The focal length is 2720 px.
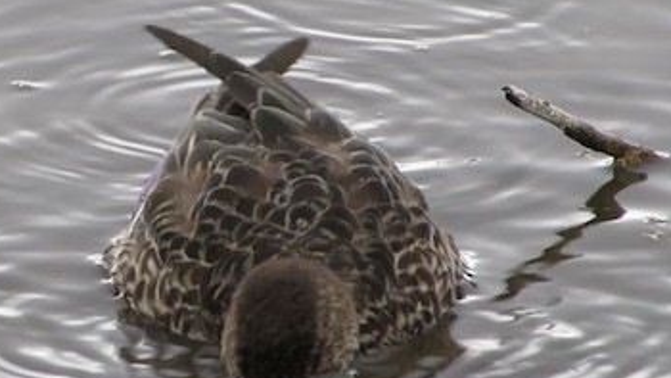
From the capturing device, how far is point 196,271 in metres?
10.7

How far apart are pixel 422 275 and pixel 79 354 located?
1389mm

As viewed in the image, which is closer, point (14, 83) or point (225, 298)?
point (225, 298)

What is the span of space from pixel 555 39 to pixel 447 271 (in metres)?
2.53

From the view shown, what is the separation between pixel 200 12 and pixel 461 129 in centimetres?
186

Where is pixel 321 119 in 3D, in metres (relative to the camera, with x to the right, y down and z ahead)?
(-0.06, -0.28, 11.16)

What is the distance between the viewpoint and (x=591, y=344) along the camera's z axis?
10.5m

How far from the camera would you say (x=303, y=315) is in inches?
399

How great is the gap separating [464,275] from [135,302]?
1365mm

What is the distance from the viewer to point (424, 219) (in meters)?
11.0

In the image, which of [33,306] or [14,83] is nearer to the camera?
[33,306]

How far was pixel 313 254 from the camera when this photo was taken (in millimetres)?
10609

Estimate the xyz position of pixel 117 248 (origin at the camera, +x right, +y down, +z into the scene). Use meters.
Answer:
(-0.90, 0.25, 11.30)

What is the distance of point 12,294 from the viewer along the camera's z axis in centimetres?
1097

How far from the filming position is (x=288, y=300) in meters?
10.1

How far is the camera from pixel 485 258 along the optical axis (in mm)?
11351

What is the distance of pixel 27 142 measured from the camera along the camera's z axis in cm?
1225

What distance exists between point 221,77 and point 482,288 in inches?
55.5

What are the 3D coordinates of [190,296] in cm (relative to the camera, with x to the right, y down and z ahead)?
(-57, 42, 1072)

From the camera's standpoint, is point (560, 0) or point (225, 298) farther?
point (560, 0)

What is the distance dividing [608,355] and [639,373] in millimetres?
196
